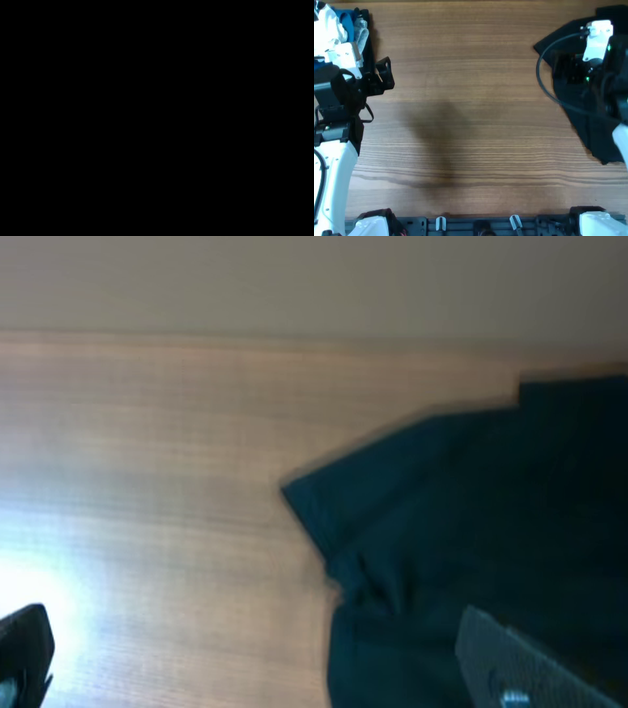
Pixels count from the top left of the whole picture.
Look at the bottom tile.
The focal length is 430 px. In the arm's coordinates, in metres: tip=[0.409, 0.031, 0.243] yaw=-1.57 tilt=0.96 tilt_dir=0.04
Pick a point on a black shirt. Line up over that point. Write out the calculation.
Black shirt: at (504, 500)
Going straight down, the gripper lands at: (283, 692)
Error right in the image ≈ 0.190 m
Error up in the image ≈ 0.146 m
Image right, in the arm's axes = (cos(yaw), sin(yaw)) = (cos(-1.57), sin(-1.57)) = (0.001, -1.000)
Image up, in the arm's axes = (-sin(yaw), cos(yaw)) = (1.000, 0.001)
Move = error right × image right + error up × image up = 0.190 × (0.001, -1.000) + 0.146 × (1.000, 0.001) = (0.146, -0.190) m
Goal = tip + move = (0.409, 0.031) + (0.146, -0.190) = (0.555, -0.159) m
Length of the move = √(0.146² + (-0.190)²) = 0.240 m
Lined up before the move (within 0.02 m)? 0.240 ≥ 0.02, so no
